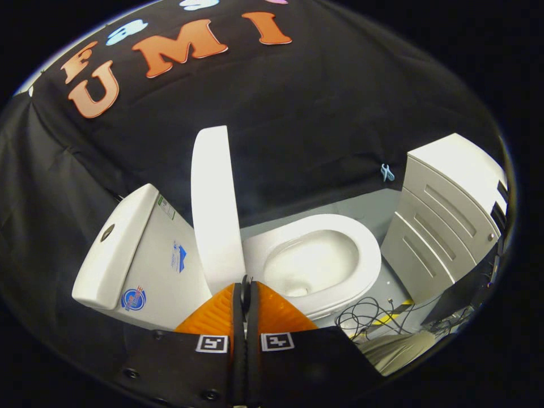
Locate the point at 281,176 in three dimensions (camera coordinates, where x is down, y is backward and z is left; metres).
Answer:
(-0.200, -1.155, -0.066)

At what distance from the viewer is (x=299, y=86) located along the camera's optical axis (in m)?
0.752

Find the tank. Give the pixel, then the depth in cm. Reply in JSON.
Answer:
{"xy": [143, 255], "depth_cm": 28.0}

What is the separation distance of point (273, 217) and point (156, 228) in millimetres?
1104

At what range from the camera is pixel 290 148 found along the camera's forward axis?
1.021 m

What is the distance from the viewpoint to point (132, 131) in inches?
26.32

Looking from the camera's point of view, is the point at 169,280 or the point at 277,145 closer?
the point at 169,280

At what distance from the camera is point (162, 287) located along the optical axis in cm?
27.9

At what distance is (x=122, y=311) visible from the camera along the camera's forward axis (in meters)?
0.155

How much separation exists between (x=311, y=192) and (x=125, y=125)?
1.303 meters

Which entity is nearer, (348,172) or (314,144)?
(314,144)

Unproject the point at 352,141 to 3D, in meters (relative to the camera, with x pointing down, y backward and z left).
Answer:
(-0.472, -1.063, -0.552)

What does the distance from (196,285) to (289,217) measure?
3.600 ft

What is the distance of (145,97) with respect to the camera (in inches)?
22.18

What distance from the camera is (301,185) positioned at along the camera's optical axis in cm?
124.8

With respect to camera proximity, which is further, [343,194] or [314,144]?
[343,194]

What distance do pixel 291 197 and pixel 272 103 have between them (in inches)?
29.44

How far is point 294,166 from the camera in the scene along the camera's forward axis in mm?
1121
